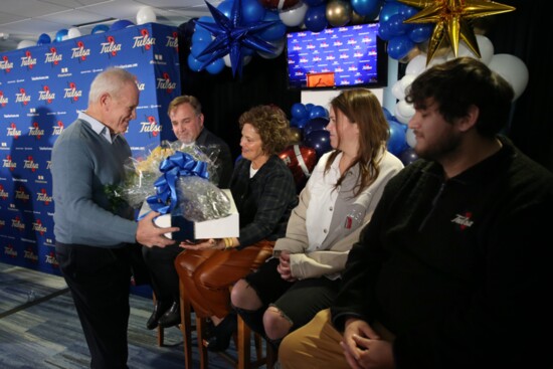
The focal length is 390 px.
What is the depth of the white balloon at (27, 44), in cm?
546.9
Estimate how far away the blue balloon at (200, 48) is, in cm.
367.4
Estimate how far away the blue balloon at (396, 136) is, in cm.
289.6
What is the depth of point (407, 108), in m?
2.816
